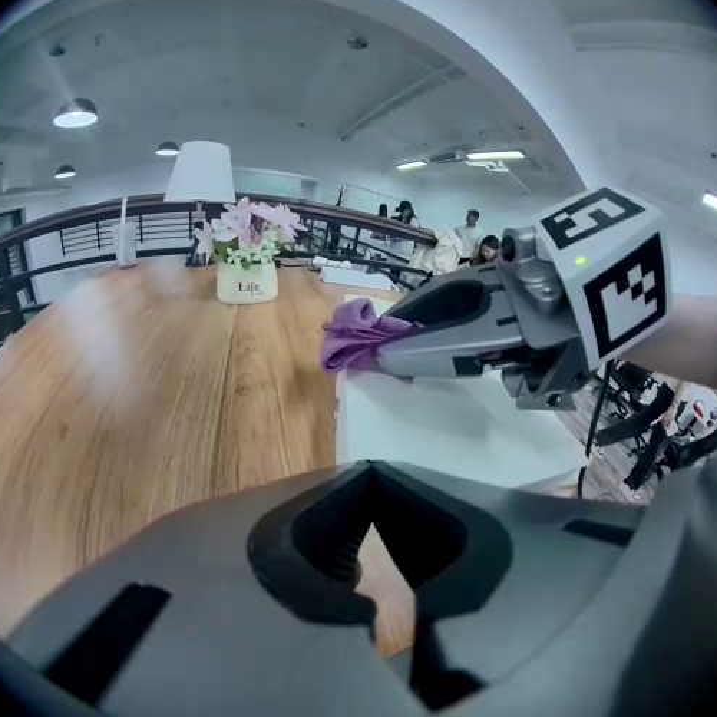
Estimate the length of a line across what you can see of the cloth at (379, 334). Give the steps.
Physical size ≈ 7.1 cm
Opposite edges: (323, 334), (412, 334)
Apparent size = 412 - 323 = 89 px
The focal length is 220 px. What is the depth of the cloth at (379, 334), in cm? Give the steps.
Distance from the camera = focal length · physical size / apparent size = 220 · 7.1 / 89 = 17.6 cm
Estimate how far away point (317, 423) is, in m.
0.209
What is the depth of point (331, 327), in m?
0.173
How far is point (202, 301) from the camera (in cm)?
36.6
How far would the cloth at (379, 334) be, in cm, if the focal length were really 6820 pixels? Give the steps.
Distance from the camera = focal length · physical size / apparent size = 6820 · 7.1 / 89 = 544.1 cm
